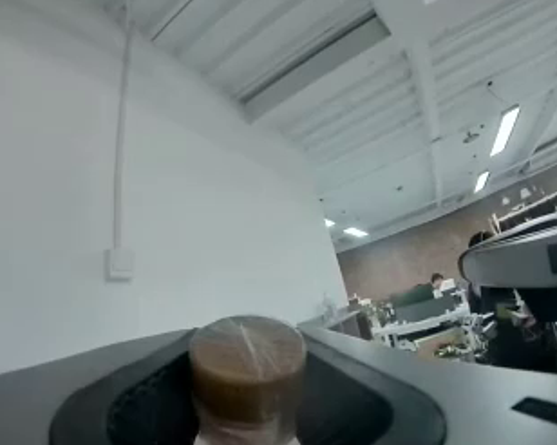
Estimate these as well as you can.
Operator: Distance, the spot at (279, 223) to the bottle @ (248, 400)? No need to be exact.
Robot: 1.7 meters
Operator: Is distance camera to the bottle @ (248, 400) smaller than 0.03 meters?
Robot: no
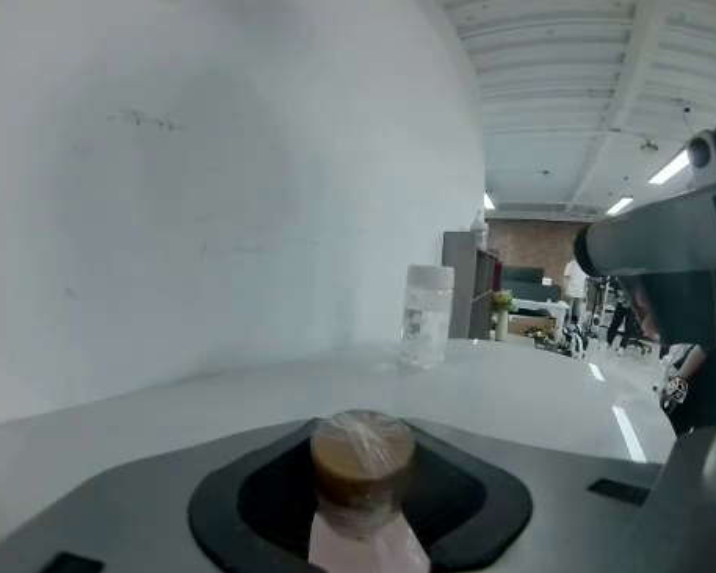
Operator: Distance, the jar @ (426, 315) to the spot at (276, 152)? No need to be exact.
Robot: 0.3 meters
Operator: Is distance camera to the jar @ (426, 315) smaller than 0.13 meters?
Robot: no
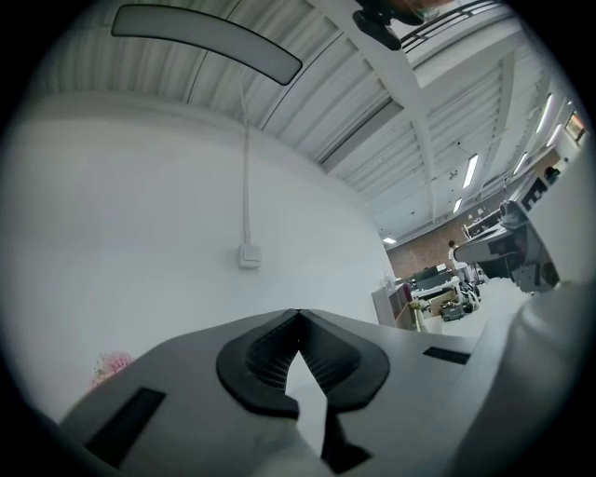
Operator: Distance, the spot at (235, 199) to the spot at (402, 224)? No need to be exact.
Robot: 5.5 meters
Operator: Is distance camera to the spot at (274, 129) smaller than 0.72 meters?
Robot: no
